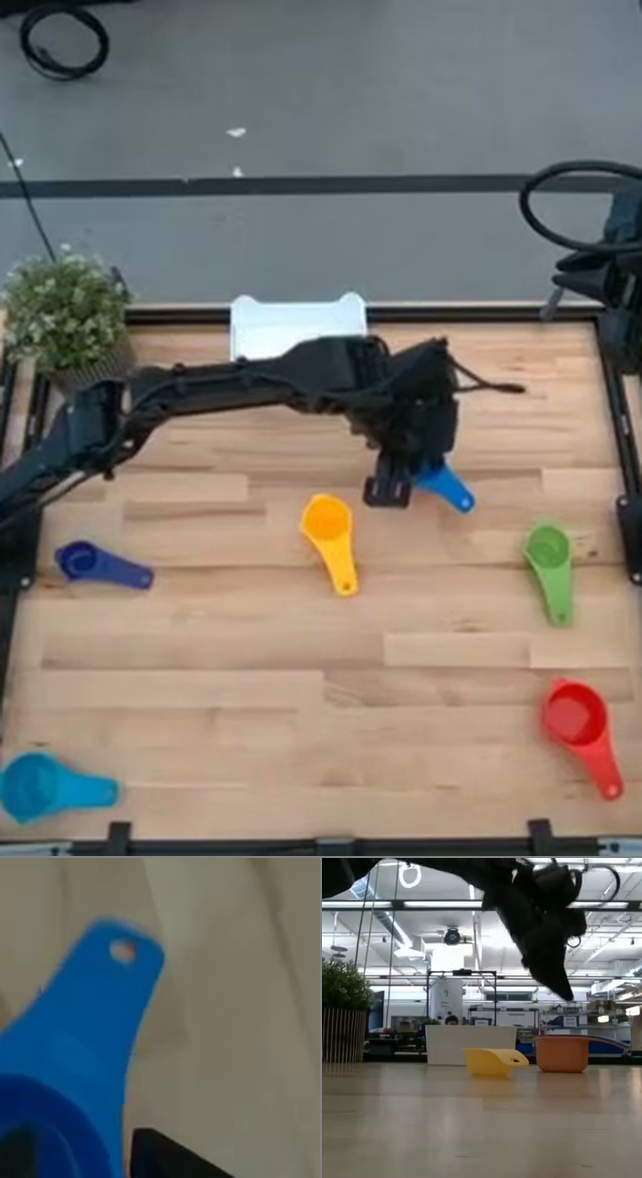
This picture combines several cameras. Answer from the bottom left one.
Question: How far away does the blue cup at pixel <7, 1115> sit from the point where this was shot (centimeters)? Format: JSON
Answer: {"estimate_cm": 17}

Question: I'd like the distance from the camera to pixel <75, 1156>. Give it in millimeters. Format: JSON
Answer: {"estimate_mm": 172}

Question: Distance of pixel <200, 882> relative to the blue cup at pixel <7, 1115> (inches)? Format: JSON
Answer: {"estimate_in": 5}

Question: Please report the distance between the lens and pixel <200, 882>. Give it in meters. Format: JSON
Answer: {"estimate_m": 0.26}

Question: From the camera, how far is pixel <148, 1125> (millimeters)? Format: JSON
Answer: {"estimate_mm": 226}

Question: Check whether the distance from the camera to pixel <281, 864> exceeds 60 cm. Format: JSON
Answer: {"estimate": false}

